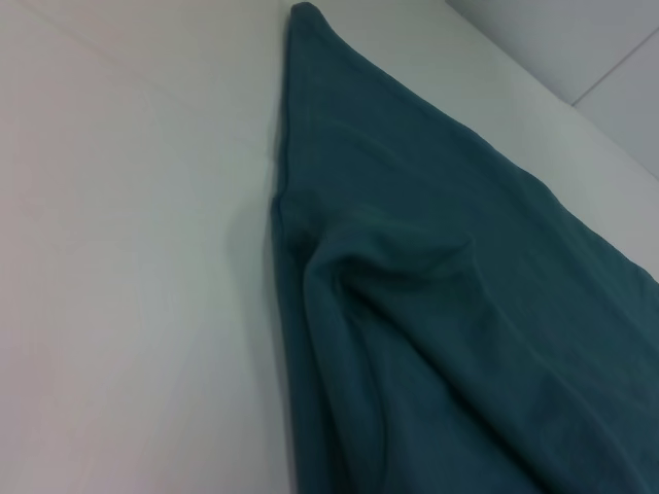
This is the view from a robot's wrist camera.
Prompt: dist the surface at (196, 451) to the surface at (580, 74)?
Response: 33.5 in

Prompt: What's the spatial distance between the surface at (112, 179) and the surface at (497, 313)?
Response: 8.7 in

Prompt: what is distance of the surface at (196, 451) to the camera
Response: 7.4 in

Prompt: Distance of the surface at (112, 179) from the lens?
Response: 9.4 in

Prompt: How much distance separates the camera from the surface at (246, 21)?
Response: 15.7 in

Prompt: Not the pixel distance, the real one: how far is the surface at (359, 103) from the surface at (246, 21)?
Response: 3.6 in

